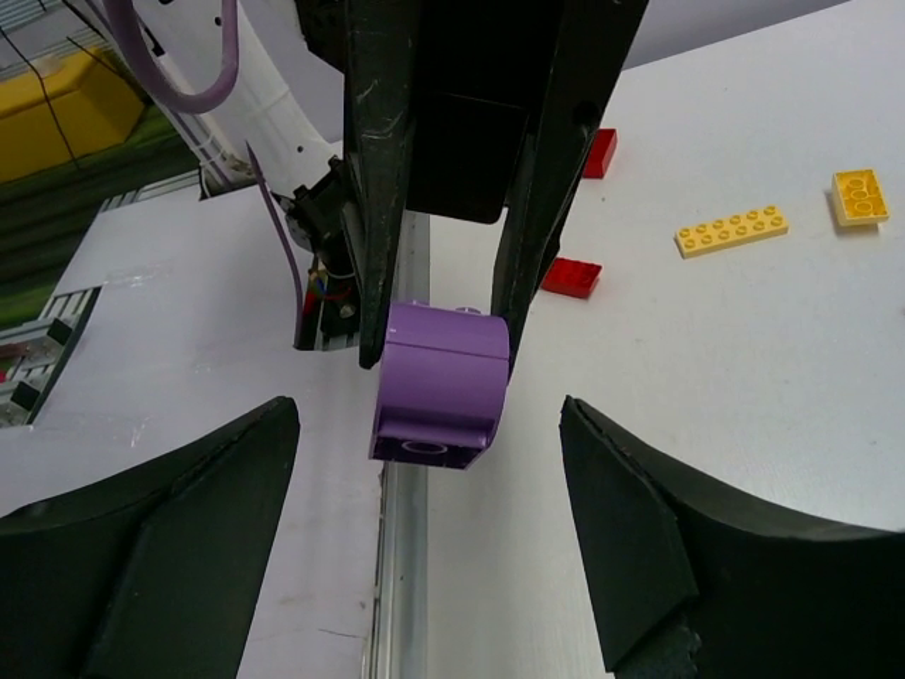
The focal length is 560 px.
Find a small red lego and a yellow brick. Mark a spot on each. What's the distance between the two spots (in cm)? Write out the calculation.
Small red lego: at (608, 147), depth ≈ 64.3 cm
Yellow brick: at (758, 225), depth ≈ 52.7 cm
Gap in the image plane ≈ 16.1 cm
Depth gap = 64.3 - 52.7 = 11.6 cm
Distance = sqrt(gap in the image plane^2 + depth gap^2) = sqrt(16.1^2 + 11.6^2) = 19.8 cm
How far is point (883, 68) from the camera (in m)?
0.61
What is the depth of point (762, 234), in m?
0.52
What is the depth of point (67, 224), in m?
2.58
